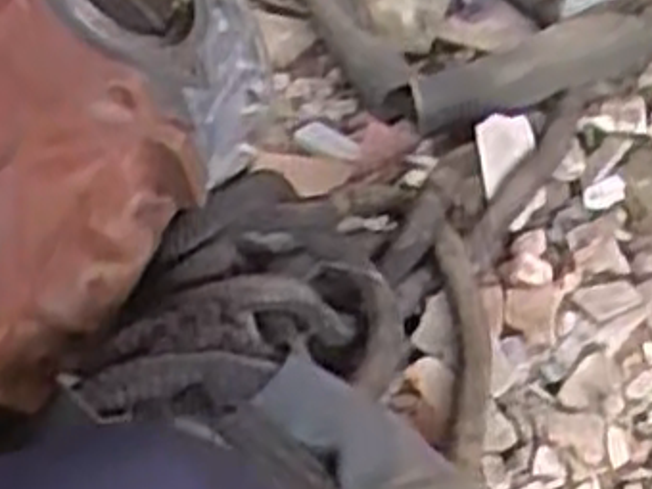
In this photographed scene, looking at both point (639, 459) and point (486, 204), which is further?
point (486, 204)

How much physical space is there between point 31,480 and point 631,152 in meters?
0.891

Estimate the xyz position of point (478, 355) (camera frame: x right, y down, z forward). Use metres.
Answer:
(0.109, 0.079, 0.939)

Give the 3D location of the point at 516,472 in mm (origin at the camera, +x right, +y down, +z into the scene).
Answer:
(130, 156, 896)

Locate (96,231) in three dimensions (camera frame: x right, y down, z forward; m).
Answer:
(-0.137, -0.008, 0.810)

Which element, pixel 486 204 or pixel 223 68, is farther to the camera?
pixel 486 204

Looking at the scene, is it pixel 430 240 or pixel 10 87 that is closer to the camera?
pixel 10 87

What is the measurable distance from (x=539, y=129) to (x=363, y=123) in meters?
0.170

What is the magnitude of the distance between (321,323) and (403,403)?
8.3 cm

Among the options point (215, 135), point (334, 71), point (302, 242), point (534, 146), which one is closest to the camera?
point (215, 135)

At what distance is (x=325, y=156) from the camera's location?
1.165m

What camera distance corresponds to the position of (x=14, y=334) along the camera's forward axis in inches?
29.40

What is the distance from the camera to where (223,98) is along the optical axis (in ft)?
2.762

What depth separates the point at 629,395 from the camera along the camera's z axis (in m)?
0.930

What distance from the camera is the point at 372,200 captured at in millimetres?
1071

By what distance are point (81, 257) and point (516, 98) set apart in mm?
460

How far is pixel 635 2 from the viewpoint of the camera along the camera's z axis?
1.180 m

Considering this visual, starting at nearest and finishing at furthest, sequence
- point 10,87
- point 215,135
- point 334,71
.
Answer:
point 10,87
point 215,135
point 334,71

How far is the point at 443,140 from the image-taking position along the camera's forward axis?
1.139 metres

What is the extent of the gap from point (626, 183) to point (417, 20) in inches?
11.46

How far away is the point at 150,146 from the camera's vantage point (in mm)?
837

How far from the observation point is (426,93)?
1.154m

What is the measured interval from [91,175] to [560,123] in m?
0.441
